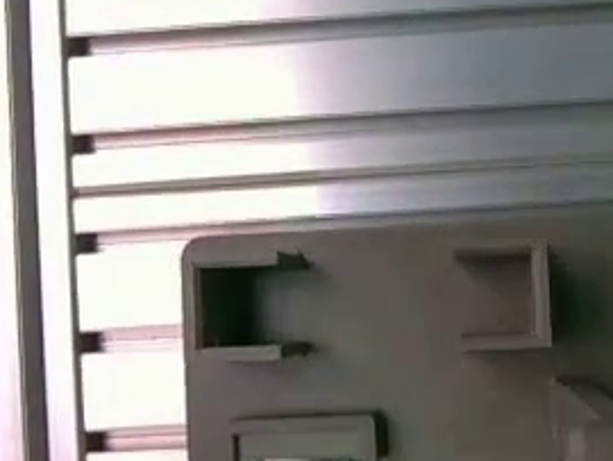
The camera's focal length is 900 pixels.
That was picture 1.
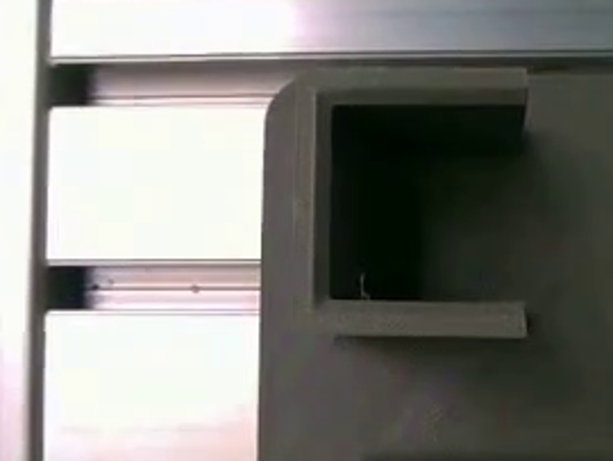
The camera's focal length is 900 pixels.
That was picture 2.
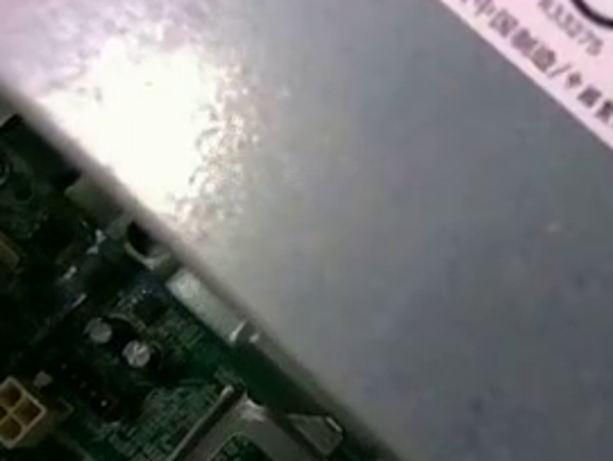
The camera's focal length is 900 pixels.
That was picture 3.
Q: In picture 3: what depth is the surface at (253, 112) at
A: 48mm
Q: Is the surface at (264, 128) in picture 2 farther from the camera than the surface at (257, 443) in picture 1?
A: nope
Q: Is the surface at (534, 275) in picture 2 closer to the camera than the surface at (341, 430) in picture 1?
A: yep
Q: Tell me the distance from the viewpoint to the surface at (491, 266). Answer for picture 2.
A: 162mm
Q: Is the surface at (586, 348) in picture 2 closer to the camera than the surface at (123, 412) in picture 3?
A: yep
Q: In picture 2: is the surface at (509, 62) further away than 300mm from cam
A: nope
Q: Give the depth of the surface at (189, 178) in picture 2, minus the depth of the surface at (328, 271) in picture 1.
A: -173mm
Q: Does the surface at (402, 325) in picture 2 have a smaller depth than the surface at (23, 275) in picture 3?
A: yep
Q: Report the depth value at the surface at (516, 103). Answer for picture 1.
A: 352mm
